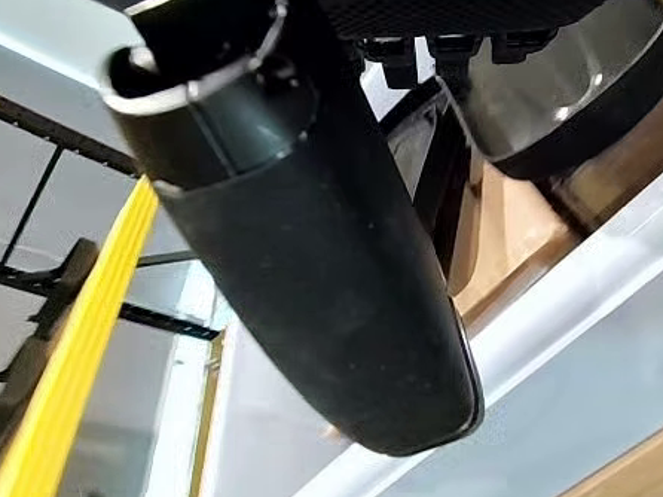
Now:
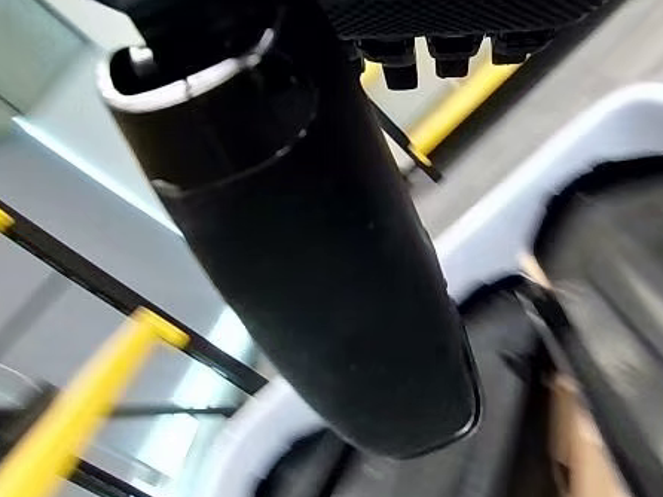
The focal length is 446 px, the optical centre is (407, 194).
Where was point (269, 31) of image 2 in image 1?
on the gripper
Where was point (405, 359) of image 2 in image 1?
on the gripper
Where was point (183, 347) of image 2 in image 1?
hidden
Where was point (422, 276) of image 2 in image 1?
on the gripper
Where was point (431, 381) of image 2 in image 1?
on the gripper
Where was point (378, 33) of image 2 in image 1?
on the gripper
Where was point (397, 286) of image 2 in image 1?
on the gripper
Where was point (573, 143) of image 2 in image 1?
out of view
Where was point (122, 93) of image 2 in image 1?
on the gripper
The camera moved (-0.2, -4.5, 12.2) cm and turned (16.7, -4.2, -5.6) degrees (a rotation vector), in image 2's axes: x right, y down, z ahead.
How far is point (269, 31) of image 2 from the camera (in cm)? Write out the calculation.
In image 1: it moves with the camera, so can't triangulate
Depth by eye ≈ 4.8 cm
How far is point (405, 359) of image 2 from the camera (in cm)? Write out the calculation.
In image 1: it moves with the camera, so can't triangulate
Depth by eye ≈ 7.0 cm
